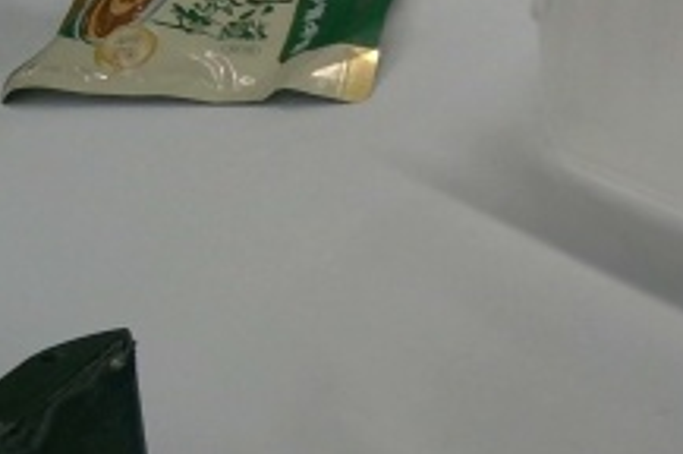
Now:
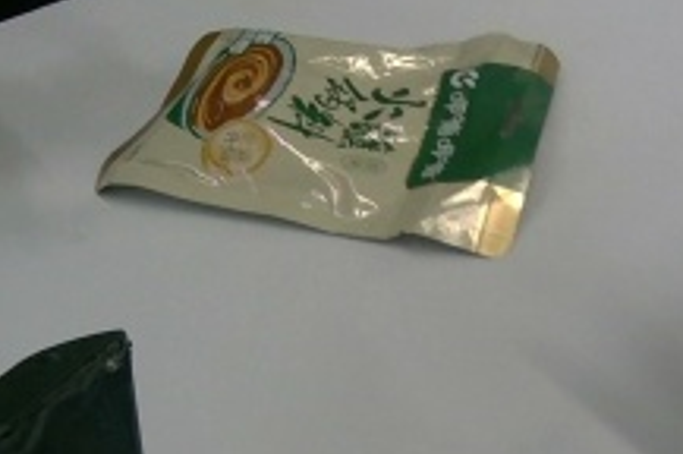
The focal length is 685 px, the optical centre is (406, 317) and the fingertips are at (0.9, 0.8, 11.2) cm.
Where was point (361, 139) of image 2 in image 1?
[238, 32]
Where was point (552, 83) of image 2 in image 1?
out of view
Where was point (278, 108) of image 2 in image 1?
[161, 13]
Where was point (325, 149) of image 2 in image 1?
[206, 42]
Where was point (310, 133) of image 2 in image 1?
[191, 31]
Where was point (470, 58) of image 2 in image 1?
out of view
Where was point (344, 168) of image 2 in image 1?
[224, 54]
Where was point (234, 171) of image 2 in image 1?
[125, 66]
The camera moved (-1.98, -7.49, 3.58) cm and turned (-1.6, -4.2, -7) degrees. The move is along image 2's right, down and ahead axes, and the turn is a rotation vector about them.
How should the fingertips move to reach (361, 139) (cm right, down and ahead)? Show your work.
Same point in image 1: (238, 32)
Lens distortion: small
Corrected for the turn = (238, 32) rotated by (1.6, 4.2, 7) degrees = (325, -2)
Parallax in y = -2 - 139 = -141 px
Pixels from centre = -2 - 317 = -319 px
Depth = (focal length × move down - pixels from centre × move ahead) / parallax = (685 × (-7.49) - (-319) × 3.58) / (-141) = (-5130.65 - (-1142.02)) / (-141) = -3988.63 / (-141) = 28.3 cm
Right of the camera = (x - centre x) × depth / focal length = (361 - 406) × 28.3 / 685 = -1.9 cm
Down from the camera = (y - centre y) × depth / focal length = (139 - 317) × 28.3 / 685 = -7.4 cm
Offset = (right, down, depth) - fingertips = (-1.9, -7.4, 28.3) - (0.9, 0.8, 11.2) = (-2.8, -8.2, 17.1) cm
Between the fingers? no
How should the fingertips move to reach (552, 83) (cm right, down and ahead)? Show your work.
Same point in image 1: out of view, so can't triangulate
Estimated depth ≈ 29.0 cm
Right of the camera = (x - centre x) × depth / focal length = (552 - 406) × 29.0 / 685 = 6.2 cm
Down from the camera = (y - centre y) × depth / focal length = (83 - 317) × 29.0 / 685 = -9.9 cm
Offset = (right, down, depth) - fingertips = (6.2, -9.9, 29.0) - (0.9, 0.8, 11.2) = (5.3, -10.7, 17.8) cm
Between the fingers? no
